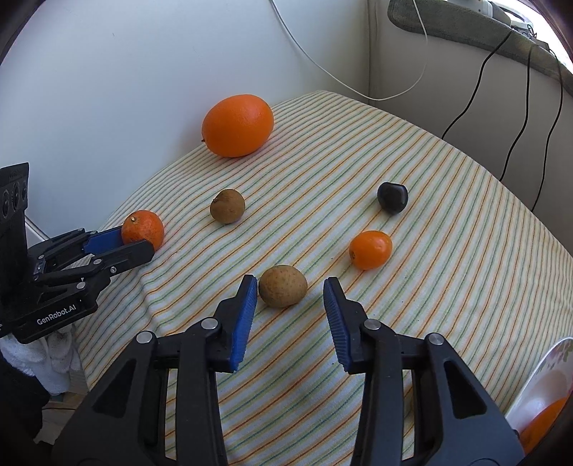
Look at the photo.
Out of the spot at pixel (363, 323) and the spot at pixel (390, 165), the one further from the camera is the spot at pixel (390, 165).
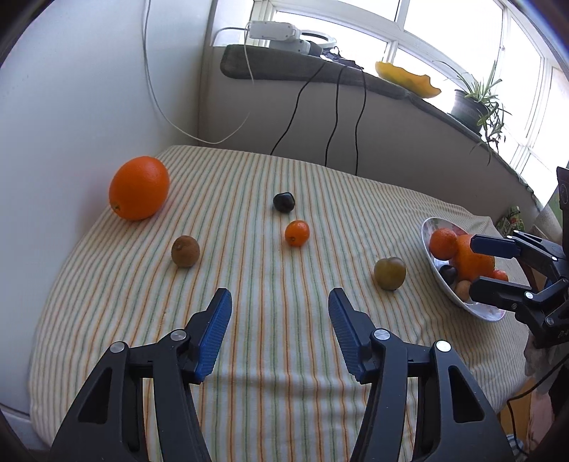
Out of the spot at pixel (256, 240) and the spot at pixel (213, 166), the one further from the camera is the spot at pixel (213, 166).
